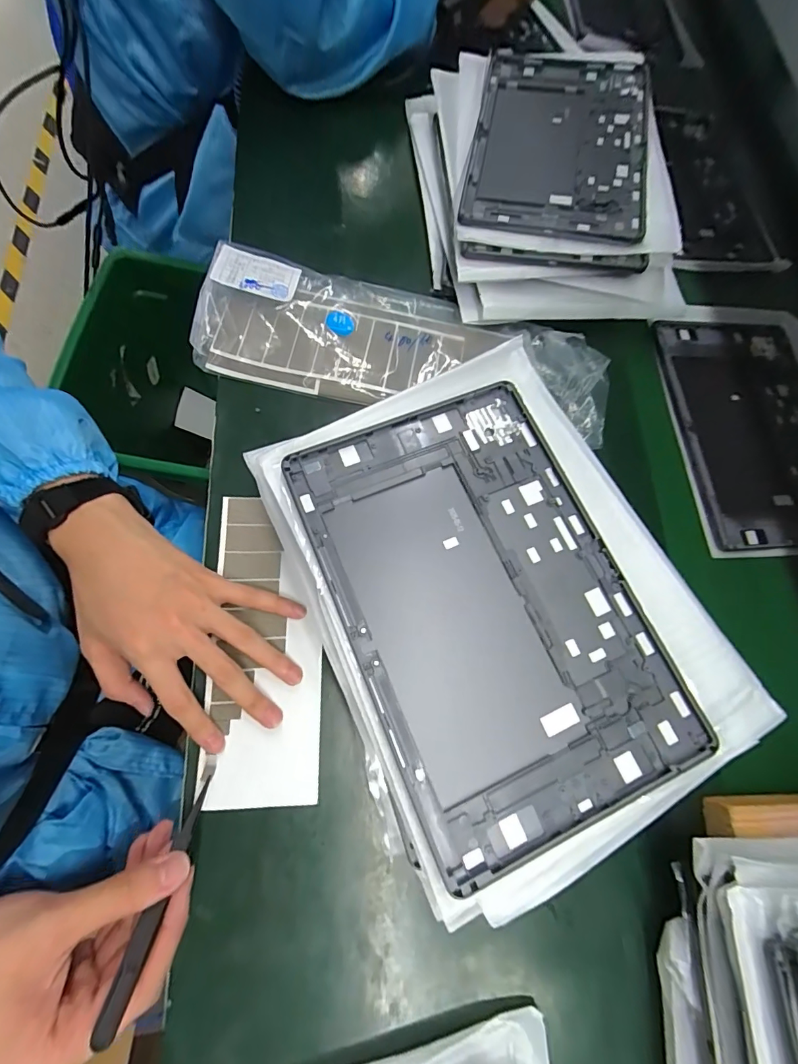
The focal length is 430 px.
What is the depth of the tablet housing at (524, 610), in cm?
25.8
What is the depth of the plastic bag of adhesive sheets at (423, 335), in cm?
39.1
